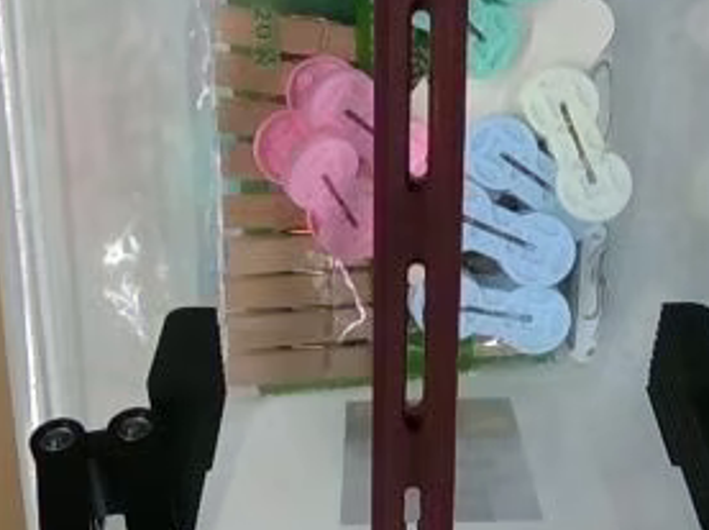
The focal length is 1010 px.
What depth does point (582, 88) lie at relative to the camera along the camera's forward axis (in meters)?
0.309

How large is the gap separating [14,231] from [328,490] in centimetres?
13.3

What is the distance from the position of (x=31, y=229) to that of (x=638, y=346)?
0.227 m

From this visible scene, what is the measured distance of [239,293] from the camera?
32.7 centimetres

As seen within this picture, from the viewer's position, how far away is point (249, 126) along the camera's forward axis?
320mm

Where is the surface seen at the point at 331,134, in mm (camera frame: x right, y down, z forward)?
(-7, -40, 303)

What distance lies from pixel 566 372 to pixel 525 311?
5.1 centimetres

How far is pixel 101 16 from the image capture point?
1.071ft

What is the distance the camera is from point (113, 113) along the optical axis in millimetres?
334

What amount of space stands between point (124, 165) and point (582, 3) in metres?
0.160

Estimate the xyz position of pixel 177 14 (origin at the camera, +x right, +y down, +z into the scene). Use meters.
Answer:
(-0.057, -0.081, 0.324)

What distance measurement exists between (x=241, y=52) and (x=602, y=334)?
16.2cm

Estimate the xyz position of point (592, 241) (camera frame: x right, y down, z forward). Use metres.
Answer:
(0.080, -0.008, 0.335)

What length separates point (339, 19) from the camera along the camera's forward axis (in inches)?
12.38

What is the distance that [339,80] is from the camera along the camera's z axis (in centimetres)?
30.1

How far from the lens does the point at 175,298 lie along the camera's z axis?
0.362m

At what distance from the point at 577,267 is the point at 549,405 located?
0.054m

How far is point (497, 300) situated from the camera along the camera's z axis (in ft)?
1.060
